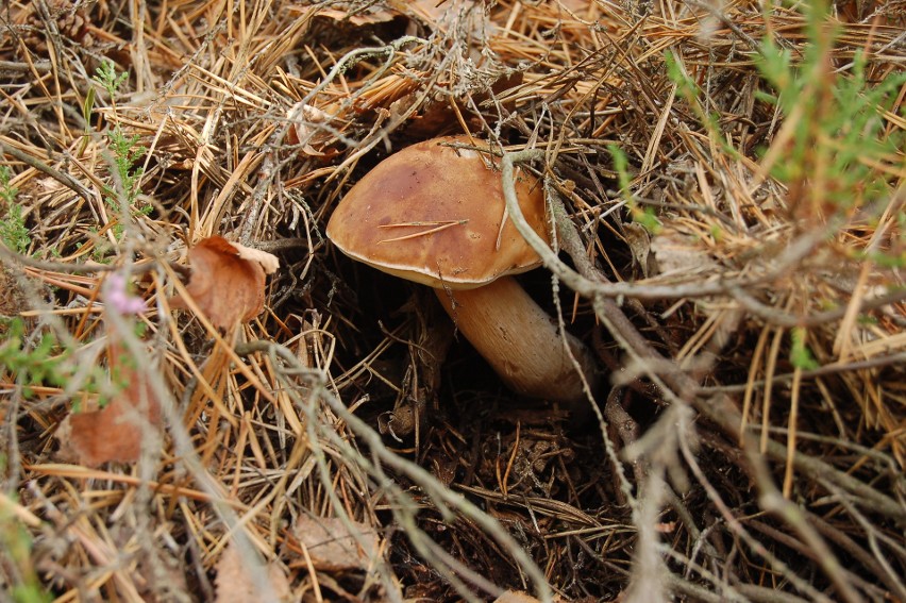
depth check: the mushroom vs the fallen leaf at (114, 417), which is farther
Answer:
the mushroom
What is the Euclidean distance between the green plant at (118, 148) and the fallen leaf at (114, 417), in millimeters?
Answer:
97 millimeters
How far is the green plant at (118, 148) from where the picture was taken, in millimeters?
Answer:
293 millimeters
Which is more close to camera, point (903, 383) or the mushroom stem at (519, 340)?
Answer:
point (903, 383)
What's the distance between point (445, 245) and the mushroom stem at (519, 340), in millimeters?
Answer:
63 millimeters
